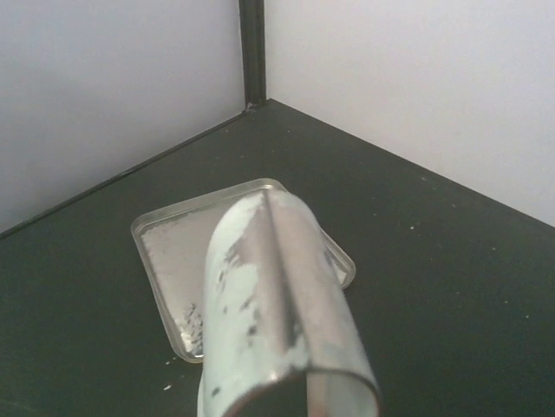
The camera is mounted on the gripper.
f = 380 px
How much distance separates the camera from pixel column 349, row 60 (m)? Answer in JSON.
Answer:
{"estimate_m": 0.528}
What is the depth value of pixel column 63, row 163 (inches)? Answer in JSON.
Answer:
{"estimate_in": 19.7}
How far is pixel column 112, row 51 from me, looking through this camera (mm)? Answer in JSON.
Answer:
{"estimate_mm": 480}
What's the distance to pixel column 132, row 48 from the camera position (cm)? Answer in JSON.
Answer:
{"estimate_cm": 49.7}
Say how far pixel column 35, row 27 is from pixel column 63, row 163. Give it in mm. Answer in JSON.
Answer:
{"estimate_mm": 171}
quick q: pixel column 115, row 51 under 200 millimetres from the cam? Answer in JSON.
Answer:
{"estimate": false}
